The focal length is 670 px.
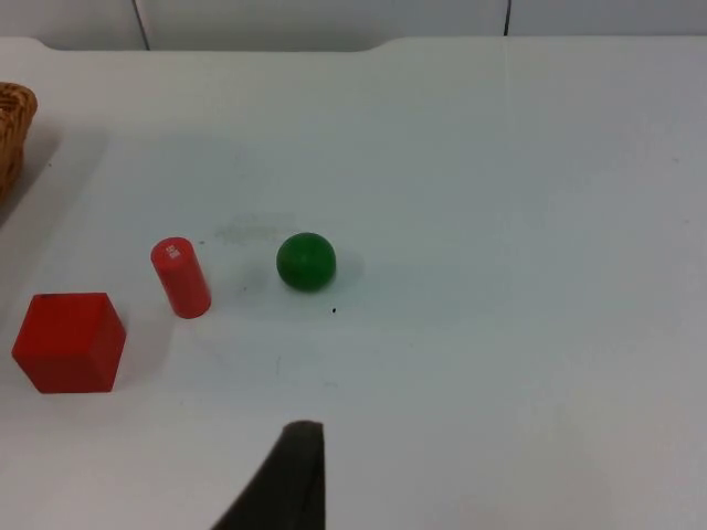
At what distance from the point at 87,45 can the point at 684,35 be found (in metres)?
0.664

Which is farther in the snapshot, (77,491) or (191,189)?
(191,189)

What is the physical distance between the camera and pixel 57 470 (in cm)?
42.3

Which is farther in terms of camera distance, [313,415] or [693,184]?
[693,184]

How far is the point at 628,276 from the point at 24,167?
52.6 cm

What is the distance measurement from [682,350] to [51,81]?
0.645 meters

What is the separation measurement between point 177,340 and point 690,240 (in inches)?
15.68

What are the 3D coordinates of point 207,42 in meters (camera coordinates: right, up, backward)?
(-0.165, 0.275, -0.770)

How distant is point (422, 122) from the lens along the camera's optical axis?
2.106 ft

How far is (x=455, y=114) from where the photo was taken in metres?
0.648

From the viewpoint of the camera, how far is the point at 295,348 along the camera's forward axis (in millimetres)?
476

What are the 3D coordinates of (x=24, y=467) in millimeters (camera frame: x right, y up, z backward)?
(-205, -115, -425)

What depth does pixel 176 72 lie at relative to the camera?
28.07 inches

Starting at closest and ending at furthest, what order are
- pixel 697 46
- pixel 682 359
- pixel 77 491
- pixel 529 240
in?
pixel 77 491 → pixel 682 359 → pixel 529 240 → pixel 697 46

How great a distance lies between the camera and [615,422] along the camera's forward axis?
429 mm

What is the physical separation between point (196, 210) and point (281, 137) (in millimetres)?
117

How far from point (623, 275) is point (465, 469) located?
0.204m

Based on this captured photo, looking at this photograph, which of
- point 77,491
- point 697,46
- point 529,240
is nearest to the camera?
point 77,491

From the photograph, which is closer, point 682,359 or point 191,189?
point 682,359

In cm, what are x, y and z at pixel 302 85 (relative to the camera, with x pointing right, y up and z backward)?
(-5.1, 20.3, -68.9)

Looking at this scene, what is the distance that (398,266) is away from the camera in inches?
20.60

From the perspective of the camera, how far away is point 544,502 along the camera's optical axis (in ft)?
1.301

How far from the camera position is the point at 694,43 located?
0.712 metres
